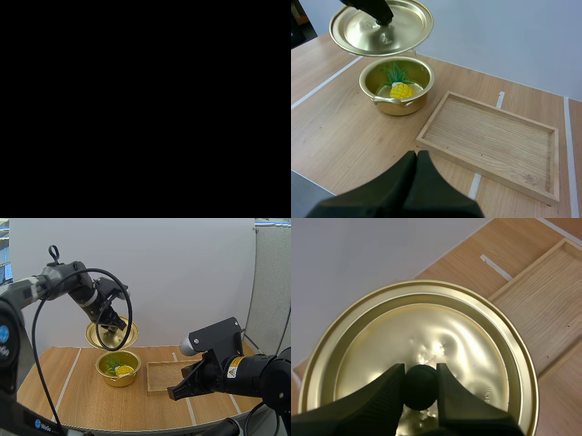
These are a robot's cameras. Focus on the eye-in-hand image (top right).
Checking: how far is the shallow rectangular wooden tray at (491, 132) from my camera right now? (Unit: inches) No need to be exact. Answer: 15
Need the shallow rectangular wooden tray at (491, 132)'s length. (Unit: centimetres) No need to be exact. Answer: 26
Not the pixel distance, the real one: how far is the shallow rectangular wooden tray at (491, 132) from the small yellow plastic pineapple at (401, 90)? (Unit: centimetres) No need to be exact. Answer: 21
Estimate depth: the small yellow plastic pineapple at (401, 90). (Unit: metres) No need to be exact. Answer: 0.38
